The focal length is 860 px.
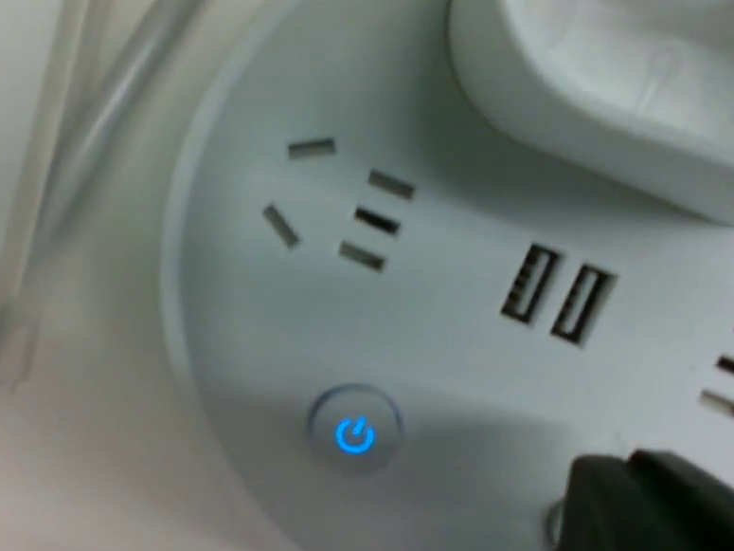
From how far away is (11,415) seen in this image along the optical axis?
0.175m

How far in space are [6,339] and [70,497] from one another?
3.6 cm

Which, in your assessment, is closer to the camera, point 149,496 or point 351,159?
point 351,159

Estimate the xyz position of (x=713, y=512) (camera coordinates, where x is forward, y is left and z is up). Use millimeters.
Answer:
(94, -37, -25)

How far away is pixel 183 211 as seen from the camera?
0.468ft

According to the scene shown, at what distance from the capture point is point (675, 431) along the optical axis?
0.470 ft

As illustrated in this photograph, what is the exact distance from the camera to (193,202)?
0.142m

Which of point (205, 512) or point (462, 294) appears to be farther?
point (205, 512)

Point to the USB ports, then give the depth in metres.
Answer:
(584, 305), 0.141 metres

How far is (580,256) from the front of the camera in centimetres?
14.0

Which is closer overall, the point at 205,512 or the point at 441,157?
the point at 441,157

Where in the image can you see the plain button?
[551, 527]

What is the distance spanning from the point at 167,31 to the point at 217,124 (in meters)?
0.032

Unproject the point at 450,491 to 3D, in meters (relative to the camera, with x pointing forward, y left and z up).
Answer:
(0.145, -0.014, -0.036)

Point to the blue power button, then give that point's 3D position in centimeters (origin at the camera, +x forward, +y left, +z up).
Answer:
[355,433], at (14.3, 0.2, -2.6)

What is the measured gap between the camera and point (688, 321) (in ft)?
0.462

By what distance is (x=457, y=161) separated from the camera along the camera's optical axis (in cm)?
13.8

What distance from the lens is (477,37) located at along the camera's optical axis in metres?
0.128

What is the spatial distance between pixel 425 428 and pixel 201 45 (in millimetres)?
82

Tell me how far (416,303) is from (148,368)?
0.208ft
